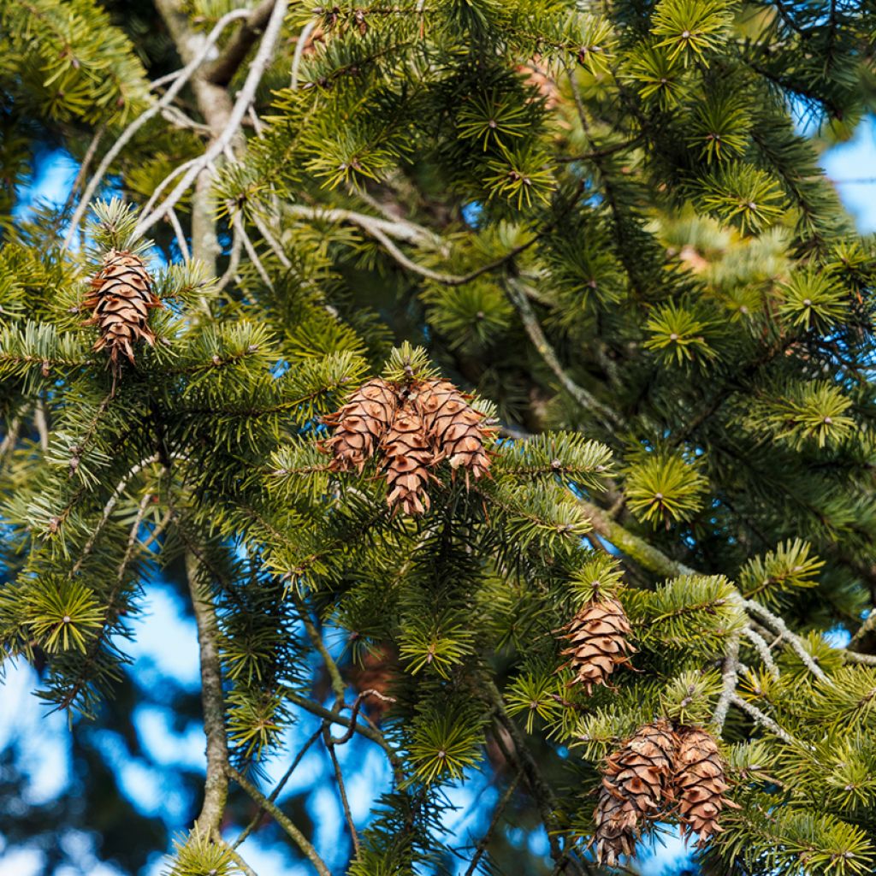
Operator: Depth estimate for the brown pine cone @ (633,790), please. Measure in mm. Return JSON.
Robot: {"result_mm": 875}
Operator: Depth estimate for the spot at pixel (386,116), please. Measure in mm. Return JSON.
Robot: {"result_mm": 1164}
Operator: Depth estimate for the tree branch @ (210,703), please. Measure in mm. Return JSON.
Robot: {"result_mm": 1136}
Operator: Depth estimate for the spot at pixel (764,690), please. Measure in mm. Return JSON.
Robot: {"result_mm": 1012}
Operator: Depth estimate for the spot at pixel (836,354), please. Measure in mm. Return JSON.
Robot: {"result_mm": 1191}
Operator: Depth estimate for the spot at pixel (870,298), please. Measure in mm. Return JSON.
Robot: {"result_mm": 1135}
